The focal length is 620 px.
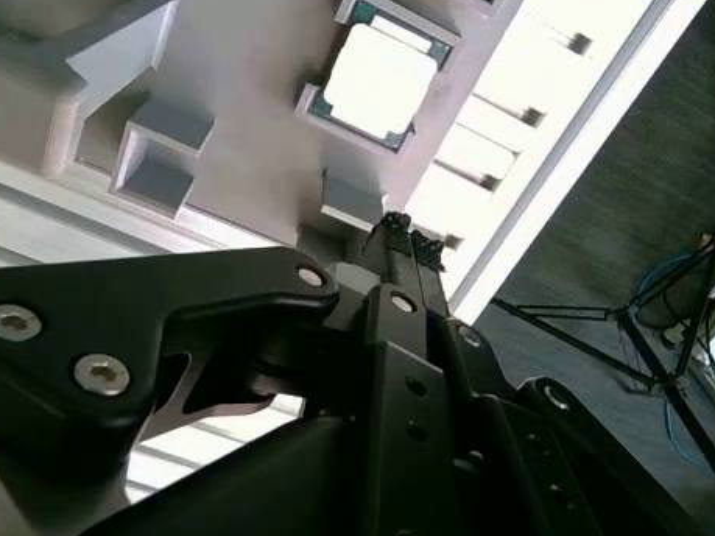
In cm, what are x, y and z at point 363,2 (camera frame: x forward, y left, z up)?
(27.3, -0.3, 11.5)

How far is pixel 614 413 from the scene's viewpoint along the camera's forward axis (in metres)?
1.565

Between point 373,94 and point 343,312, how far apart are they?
0.638ft

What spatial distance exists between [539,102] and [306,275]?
0.790 feet

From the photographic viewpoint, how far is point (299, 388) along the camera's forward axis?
110 millimetres

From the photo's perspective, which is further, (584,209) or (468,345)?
(584,209)

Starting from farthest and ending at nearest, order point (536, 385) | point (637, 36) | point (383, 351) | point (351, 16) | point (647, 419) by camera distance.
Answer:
point (647, 419), point (637, 36), point (351, 16), point (536, 385), point (383, 351)

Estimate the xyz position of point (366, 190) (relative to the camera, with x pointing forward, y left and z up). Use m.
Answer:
(0.329, -0.005, 0.040)

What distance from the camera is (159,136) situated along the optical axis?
0.274m

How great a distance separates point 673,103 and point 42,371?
1.297 metres

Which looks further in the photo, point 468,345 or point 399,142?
point 399,142

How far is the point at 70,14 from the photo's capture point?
285 millimetres

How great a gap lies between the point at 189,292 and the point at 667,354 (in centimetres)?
151.7

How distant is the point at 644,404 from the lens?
1.548m

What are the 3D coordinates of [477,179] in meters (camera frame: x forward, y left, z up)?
(0.338, -0.065, 0.047)

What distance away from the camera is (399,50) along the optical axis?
0.280m

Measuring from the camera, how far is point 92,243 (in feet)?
1.150

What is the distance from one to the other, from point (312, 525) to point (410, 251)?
0.097m

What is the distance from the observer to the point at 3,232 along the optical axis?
34.6 centimetres

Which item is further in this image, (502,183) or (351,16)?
(502,183)

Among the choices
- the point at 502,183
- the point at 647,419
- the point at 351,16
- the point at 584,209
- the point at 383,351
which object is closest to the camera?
the point at 383,351

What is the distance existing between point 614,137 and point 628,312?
346mm

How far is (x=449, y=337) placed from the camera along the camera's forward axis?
0.398 feet
